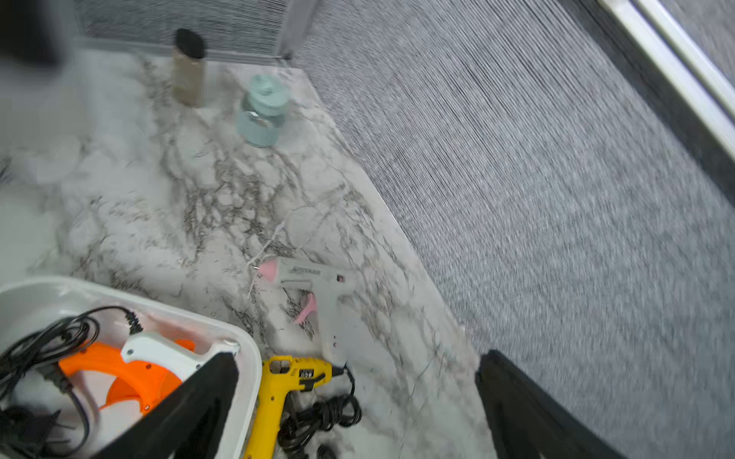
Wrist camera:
**Is the yellow glue gun at (278, 393) less than 70 centimeters from where the fingers end? (yes/no)**
Yes.

**Tell the distance of the fingers tips to the white-and-pink glue gun at (318, 282).**
Around 31.9 centimeters.

